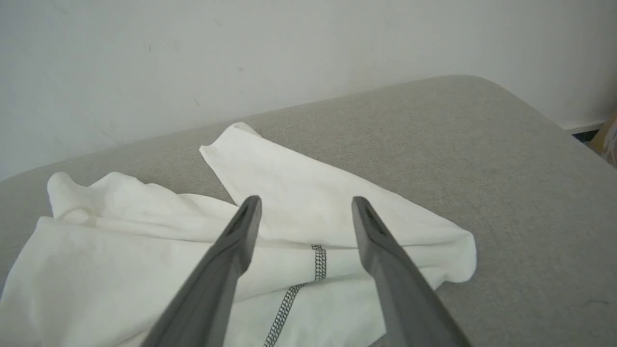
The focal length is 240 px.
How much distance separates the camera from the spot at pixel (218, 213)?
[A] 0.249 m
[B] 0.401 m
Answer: A
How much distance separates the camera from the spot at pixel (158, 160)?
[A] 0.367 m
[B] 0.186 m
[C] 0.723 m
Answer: A
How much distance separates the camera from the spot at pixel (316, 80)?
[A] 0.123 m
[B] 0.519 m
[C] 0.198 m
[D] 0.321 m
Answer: B
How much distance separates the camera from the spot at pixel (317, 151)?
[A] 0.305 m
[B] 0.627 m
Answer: A
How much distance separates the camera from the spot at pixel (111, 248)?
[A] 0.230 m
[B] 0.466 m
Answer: A
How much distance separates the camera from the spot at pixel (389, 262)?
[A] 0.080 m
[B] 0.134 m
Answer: A
